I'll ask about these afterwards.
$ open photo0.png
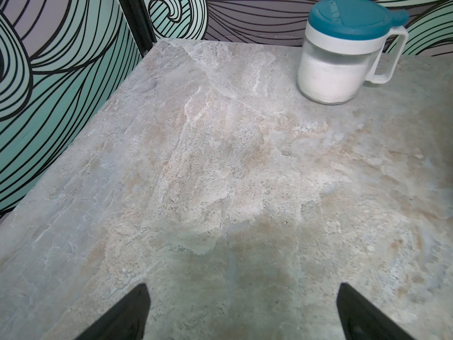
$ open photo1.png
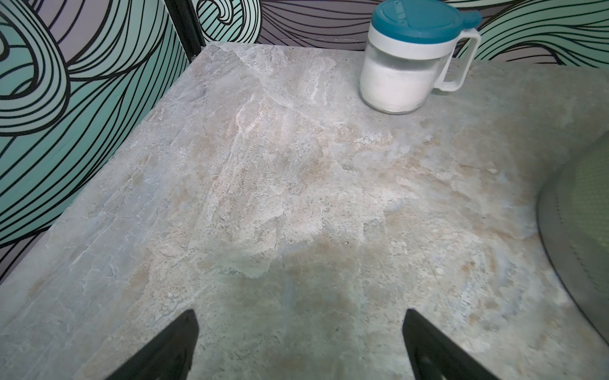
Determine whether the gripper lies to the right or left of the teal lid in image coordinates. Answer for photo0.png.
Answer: Left.
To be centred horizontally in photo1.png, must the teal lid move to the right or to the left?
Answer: Left.
